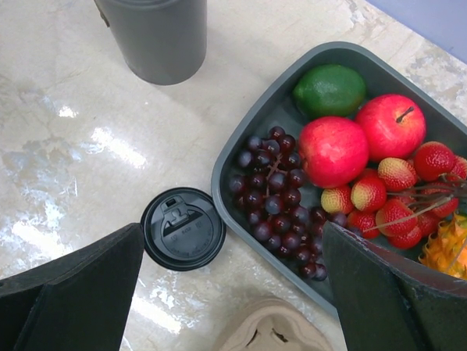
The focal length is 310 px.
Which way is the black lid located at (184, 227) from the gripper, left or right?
left
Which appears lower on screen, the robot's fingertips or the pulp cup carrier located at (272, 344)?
the pulp cup carrier located at (272, 344)
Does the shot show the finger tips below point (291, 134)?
yes
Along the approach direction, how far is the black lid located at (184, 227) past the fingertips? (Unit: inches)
4.3 in
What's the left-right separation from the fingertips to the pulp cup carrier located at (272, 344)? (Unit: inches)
right: 1.6 in
